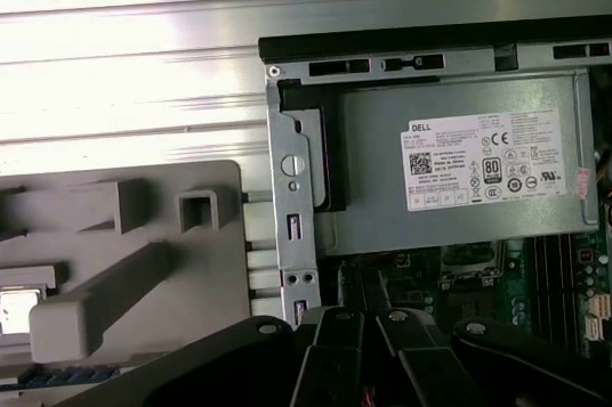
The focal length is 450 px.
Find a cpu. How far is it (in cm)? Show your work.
Location: (16, 308)
Edges: (21, 286), (21, 334)
Span in the image = 334 - 286 = 48 px
Physical span ≈ 3.7 cm
Distance from the camera = focal length * physical span / span in the image = 450 * 3.7 / 48 = 34.7 cm
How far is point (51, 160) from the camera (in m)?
0.363
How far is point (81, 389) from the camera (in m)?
0.337
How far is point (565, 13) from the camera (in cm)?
37.2
